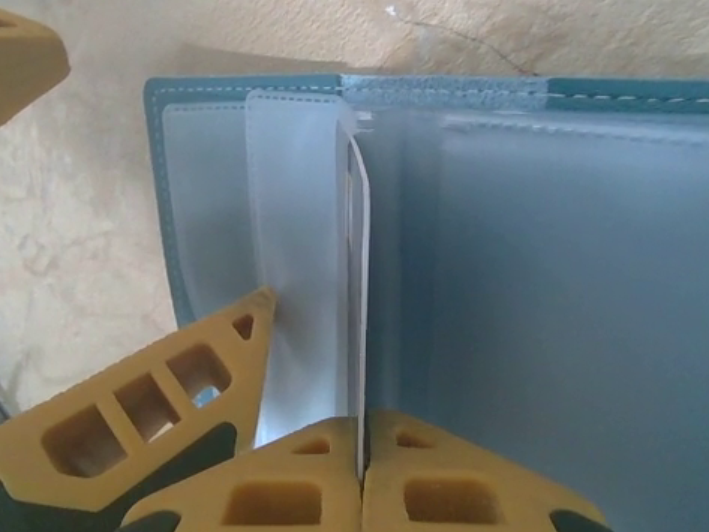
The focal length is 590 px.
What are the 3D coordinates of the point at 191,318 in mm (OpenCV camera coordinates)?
(-46, 15, 168)

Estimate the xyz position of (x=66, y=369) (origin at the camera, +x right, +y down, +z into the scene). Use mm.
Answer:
(-135, 48, 281)

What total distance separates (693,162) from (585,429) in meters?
0.04

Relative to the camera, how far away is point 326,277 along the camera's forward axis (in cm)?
12.6

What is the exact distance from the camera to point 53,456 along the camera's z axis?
0.09 metres

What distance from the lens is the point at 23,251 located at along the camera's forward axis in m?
0.29

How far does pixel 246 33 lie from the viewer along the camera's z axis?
13.0cm

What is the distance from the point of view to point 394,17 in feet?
0.33

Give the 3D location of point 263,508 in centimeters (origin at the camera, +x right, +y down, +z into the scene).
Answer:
(-1.1, 3.0, 7.5)

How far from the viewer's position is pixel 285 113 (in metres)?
0.12

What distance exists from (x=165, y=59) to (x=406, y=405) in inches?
4.32

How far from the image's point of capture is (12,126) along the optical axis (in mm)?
256

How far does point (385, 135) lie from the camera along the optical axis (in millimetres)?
105

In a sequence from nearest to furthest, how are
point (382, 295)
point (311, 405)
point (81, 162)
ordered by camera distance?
point (382, 295)
point (311, 405)
point (81, 162)

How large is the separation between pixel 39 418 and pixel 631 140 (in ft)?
0.32

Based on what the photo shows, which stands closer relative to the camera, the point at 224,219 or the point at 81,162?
the point at 224,219

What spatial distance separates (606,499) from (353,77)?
83 mm

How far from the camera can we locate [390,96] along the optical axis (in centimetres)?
10.3

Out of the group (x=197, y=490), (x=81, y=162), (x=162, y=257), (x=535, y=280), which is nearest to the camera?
(x=197, y=490)

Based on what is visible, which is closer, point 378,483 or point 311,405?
point 378,483

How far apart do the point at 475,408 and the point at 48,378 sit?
10.53 inches

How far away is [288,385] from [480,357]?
0.06m

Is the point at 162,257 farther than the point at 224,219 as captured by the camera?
Yes
